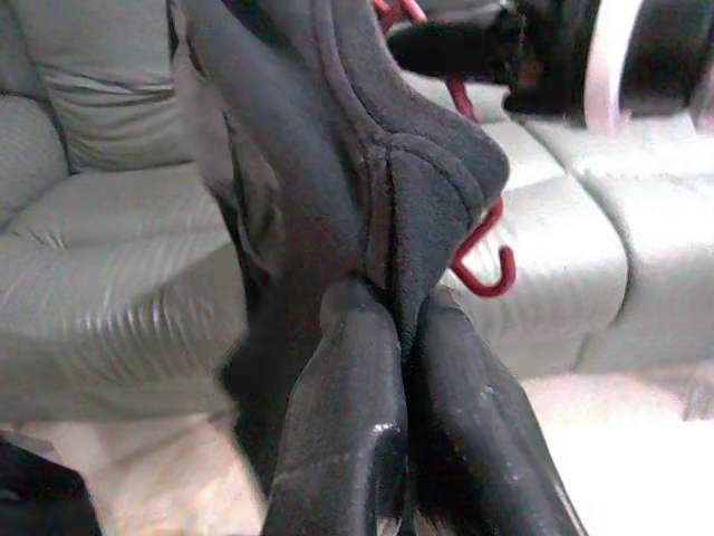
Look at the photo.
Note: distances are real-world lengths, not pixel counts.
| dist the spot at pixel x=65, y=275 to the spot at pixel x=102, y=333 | 12.1 cm |
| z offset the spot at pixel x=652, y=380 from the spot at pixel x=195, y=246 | 19.9 cm |
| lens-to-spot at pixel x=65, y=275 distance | 68.4 cm |
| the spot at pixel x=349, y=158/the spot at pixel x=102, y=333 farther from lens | the spot at pixel x=102, y=333 |
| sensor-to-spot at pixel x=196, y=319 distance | 64.4 cm |
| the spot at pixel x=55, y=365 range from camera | 66.3 cm |
